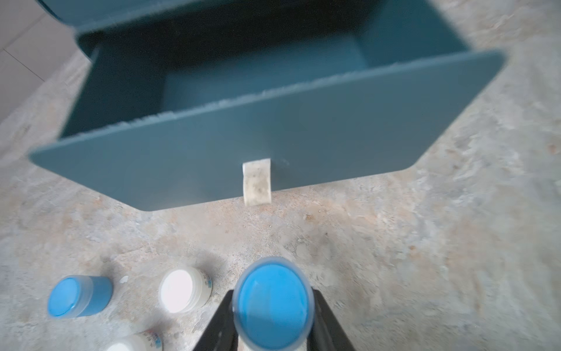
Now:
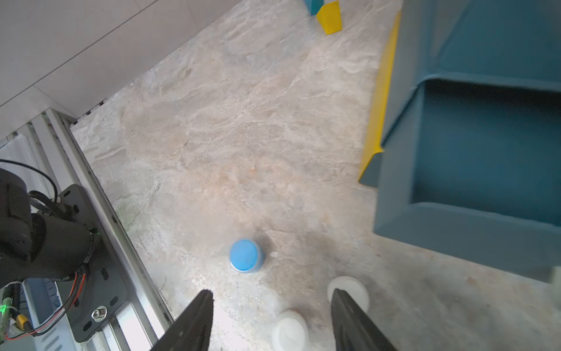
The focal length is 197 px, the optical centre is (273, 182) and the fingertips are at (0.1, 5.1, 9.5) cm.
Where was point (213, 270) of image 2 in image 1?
[56, 331]
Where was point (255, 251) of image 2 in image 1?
[78, 285]
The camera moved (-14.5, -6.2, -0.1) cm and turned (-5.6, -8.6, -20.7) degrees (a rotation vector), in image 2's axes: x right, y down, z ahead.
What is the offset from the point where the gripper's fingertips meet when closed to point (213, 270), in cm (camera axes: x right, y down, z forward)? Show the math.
Same point in image 1: (56, 331)
Lens distortion: small
Corrected for the turn = (56, 331) rotated by (5.6, 8.6, 20.7) degrees = (93, 221)
Parallax in x = 93 - 213 = -120 px
Pixels from centre = 93 - 273 = -180 px
Depth = (focal length × move right - pixels from centre × move ahead) / parallax = (197 × (-14.5) - (-180) × (-0.1)) / (-120) = (-2856.5 - 18) / (-120) = -2874.5 / (-120) = 24.0 cm
Right of the camera ≈ -7.4 cm
Down from the camera ≈ 10.0 cm
From the fingertips = (right, down, depth) - fingertips = (-7.4, 10.0, 24.0) - (0.1, 5.1, 9.5) = (-7.5, 4.9, 14.5) cm
Would closing now pinch that exact spot? no
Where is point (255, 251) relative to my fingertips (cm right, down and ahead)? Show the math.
Same point in image 1: (78, 285)
Lens distortion: small
Corrected for the turn = (78, 285) rotated by (5.6, 8.6, 20.7) degrees = (117, 193)
Parallax in x = 117 - 255 = -138 px
Pixels from centre = 117 - 273 = -156 px
Depth = (focal length × move right - pixels from centre × move ahead) / parallax = (197 × (-14.5) - (-156) × (-0.1)) / (-138) = (-2856.5 - 15.6) / (-138) = -2872.1 / (-138) = 20.8 cm
Right of the camera ≈ -1.9 cm
Down from the camera ≈ 6.8 cm
From the fingertips = (right, down, depth) - fingertips = (-1.9, 6.8, 20.8) - (0.1, 5.1, 9.5) = (-2.0, 1.7, 11.3) cm
Would closing now pinch that exact spot? no
